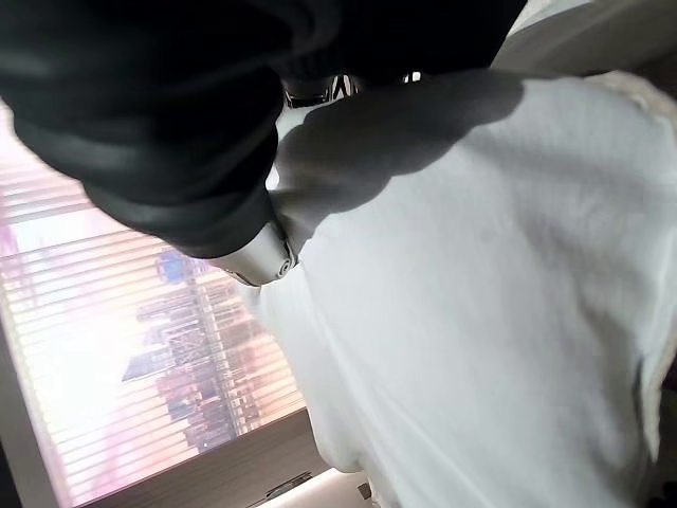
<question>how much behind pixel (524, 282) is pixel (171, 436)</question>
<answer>120.5 cm</answer>
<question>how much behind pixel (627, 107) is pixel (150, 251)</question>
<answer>117.9 cm</answer>
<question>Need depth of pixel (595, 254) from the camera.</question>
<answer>9.2 cm</answer>
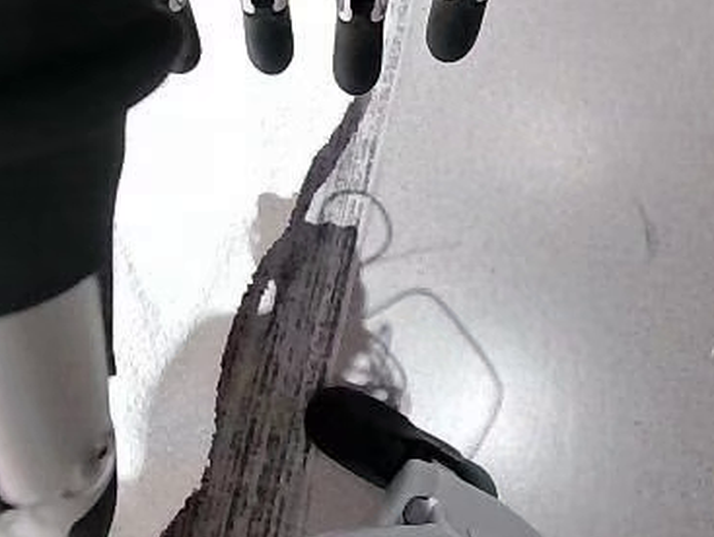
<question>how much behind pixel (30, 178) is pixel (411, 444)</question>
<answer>52.0 cm</answer>
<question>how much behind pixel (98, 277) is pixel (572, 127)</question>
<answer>60.1 cm</answer>
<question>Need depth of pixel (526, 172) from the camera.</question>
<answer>66.1 cm</answer>
